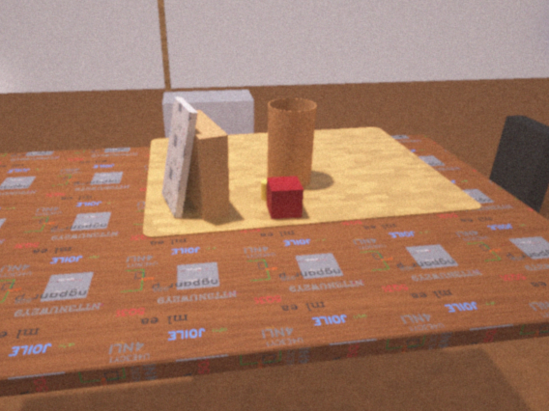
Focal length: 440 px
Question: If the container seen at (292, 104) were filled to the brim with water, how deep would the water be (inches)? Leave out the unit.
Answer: 5.4

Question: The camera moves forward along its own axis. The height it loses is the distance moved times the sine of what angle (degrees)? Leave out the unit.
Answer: 29

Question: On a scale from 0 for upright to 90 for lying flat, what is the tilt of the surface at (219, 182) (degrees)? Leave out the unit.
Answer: 0

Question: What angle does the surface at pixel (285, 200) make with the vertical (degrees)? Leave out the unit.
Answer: 0

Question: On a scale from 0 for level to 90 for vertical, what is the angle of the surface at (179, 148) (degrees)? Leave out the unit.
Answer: 78

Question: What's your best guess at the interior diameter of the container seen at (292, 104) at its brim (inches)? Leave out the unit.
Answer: 3.1

